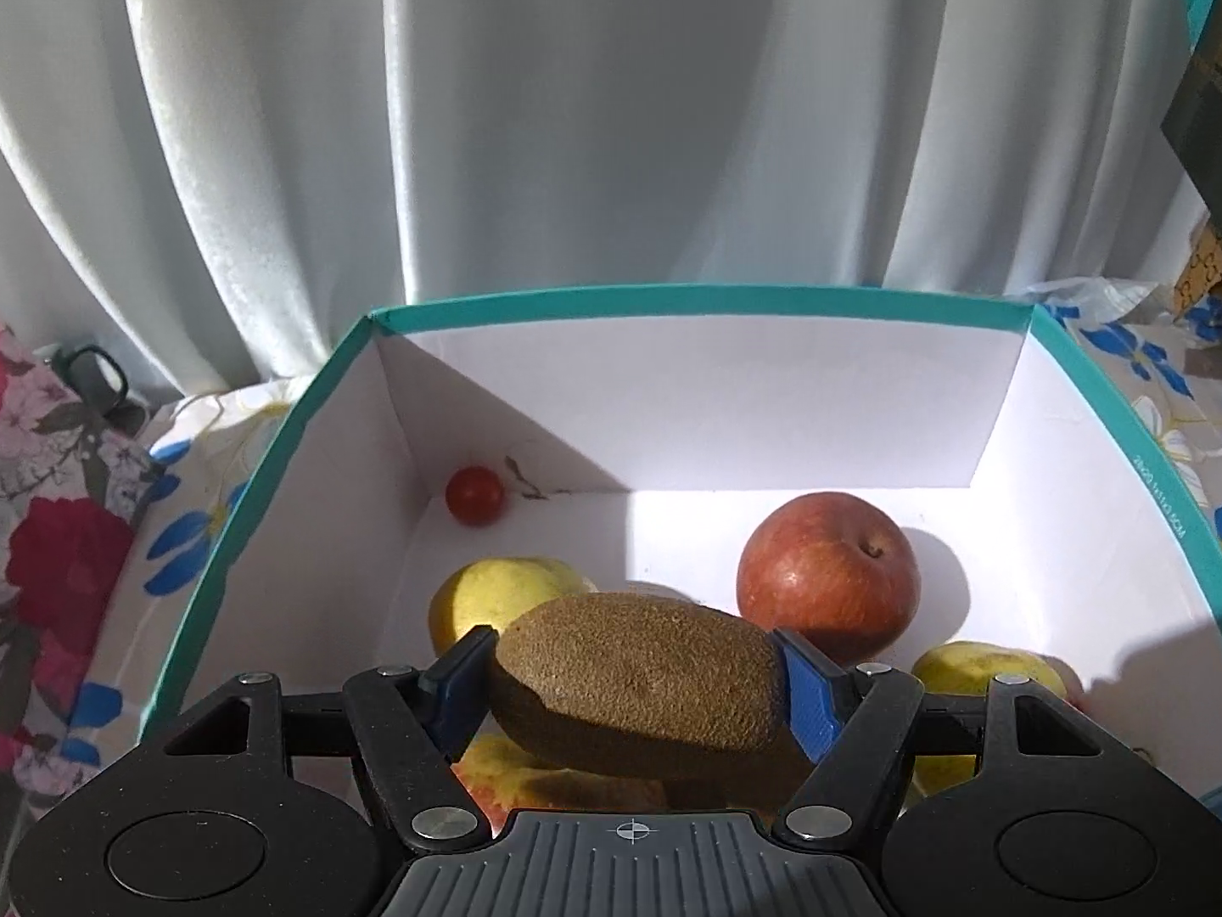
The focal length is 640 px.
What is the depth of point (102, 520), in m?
0.278
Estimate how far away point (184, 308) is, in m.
0.362
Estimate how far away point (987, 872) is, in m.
0.048
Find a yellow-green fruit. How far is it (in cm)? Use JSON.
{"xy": [490, 593], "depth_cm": 19.9}
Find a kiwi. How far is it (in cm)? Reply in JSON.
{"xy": [608, 681], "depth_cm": 11.9}
